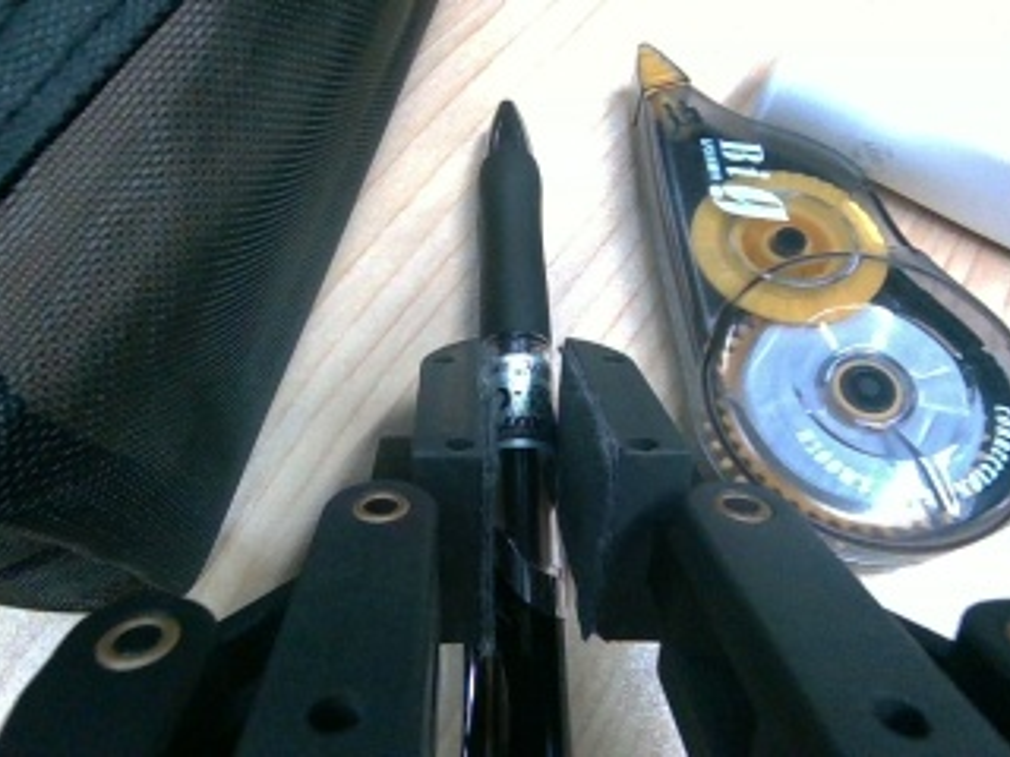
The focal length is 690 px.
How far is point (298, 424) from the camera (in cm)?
11.8
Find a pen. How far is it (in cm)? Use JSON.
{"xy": [516, 238], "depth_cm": 10.8}
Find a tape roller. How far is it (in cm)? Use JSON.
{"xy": [844, 351], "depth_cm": 10.2}
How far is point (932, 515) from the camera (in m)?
0.092
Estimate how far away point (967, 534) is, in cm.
9.1
